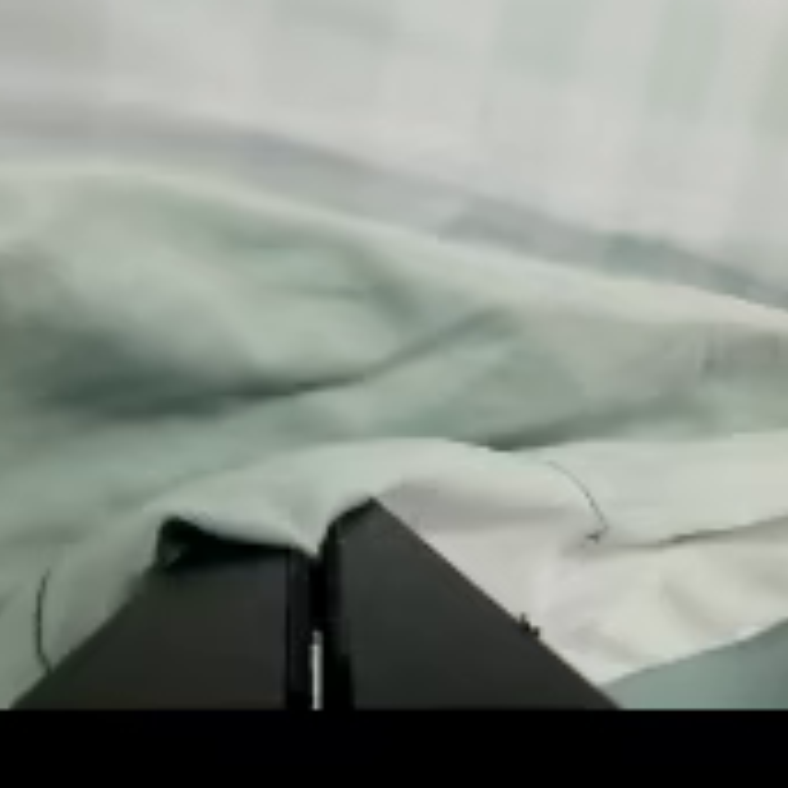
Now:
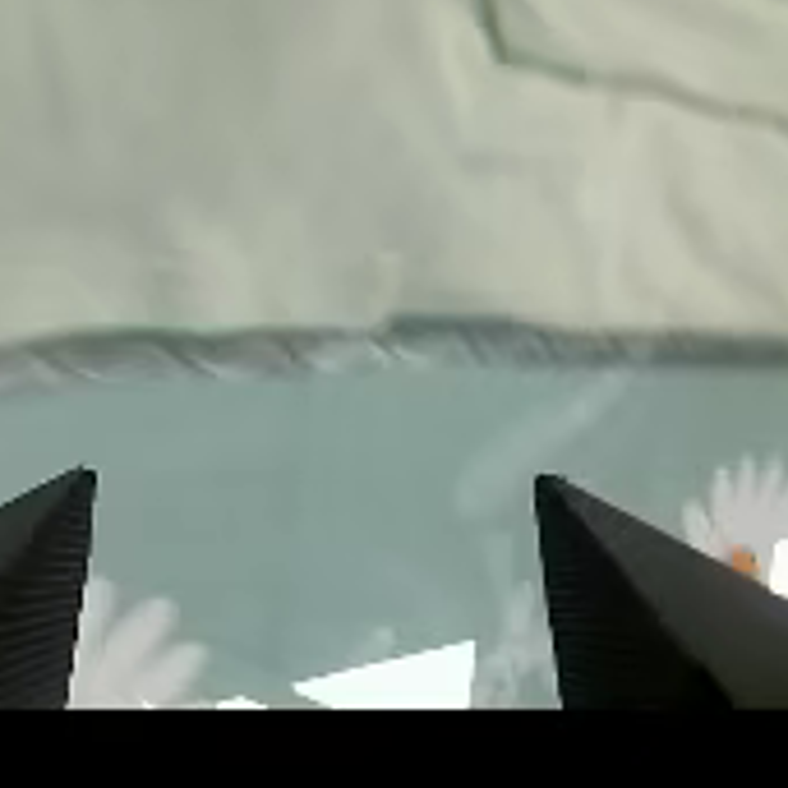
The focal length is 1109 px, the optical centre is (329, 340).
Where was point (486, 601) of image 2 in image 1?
out of view
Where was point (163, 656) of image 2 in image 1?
out of view
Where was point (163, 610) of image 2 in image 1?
out of view
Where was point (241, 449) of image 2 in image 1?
out of view
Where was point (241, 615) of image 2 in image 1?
out of view
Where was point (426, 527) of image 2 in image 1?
out of view
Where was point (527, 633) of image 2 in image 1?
out of view
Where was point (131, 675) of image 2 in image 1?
out of view
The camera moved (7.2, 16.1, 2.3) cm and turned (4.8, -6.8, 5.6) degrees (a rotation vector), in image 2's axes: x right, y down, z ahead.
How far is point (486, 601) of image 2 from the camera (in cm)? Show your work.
In image 1: out of view, so can't triangulate
Estimated depth: about 36.9 cm
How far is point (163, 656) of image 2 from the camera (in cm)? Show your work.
In image 1: out of view, so can't triangulate
Estimated depth: about 29.4 cm
